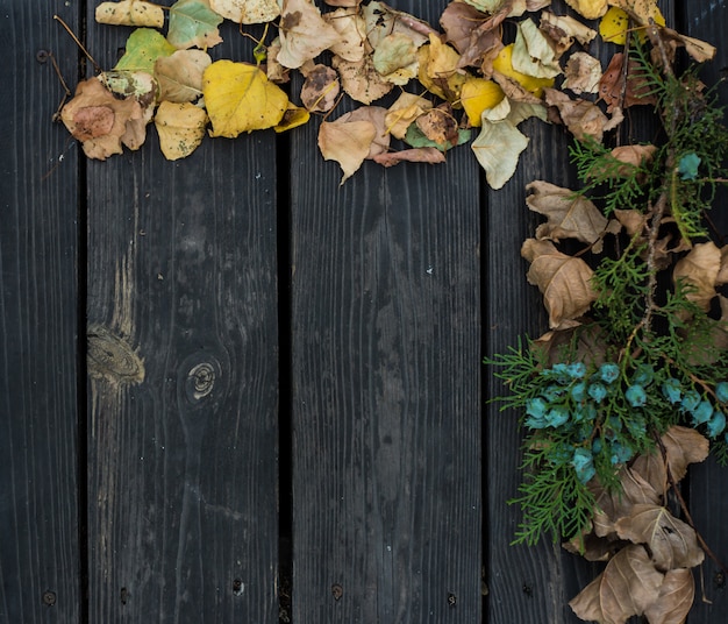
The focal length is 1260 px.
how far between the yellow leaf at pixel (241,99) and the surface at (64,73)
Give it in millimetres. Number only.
139
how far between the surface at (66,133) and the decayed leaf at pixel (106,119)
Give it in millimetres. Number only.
41
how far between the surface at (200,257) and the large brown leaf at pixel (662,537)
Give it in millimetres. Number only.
398
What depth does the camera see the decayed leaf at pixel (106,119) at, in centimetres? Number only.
93.0
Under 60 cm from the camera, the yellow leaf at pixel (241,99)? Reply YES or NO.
NO.
